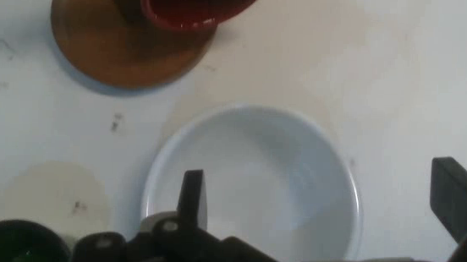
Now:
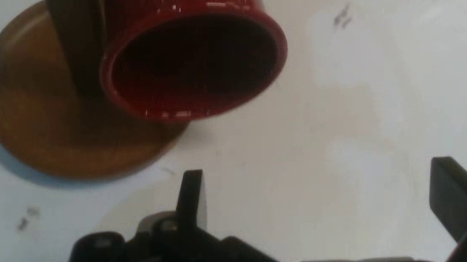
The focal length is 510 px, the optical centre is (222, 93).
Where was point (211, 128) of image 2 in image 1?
[236, 27]
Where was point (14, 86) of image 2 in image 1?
[78, 27]
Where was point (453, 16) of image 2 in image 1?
out of view
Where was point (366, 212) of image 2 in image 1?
[370, 66]
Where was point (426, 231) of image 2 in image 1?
[420, 71]
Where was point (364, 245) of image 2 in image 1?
[370, 91]
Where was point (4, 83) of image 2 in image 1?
[70, 26]
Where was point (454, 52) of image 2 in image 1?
out of view
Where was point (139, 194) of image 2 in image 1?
[191, 89]
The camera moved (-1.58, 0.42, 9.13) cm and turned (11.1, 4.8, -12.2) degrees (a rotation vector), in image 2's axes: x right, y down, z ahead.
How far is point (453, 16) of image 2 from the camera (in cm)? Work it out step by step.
In image 1: out of view, so can't triangulate
Estimated depth ~ 43.5 cm
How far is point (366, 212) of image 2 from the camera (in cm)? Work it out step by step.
In image 1: (370, 66)
Lens distortion: small
With the camera's turn undone = (370, 66) rotated by (-11.1, -4.8, 12.2) degrees = (318, 192)
Parallax in x = 318 - 366 = -48 px
Pixels from centre = 318 - 222 = 96 px
Depth = (focal length * move right - pixels from centre * move ahead) / parallax = (510 * (-1.58) - 96 * 9.13) / (-48) = (-805.8 - 876.48) / (-48) = -1682.28 / (-48) = 35.0 cm
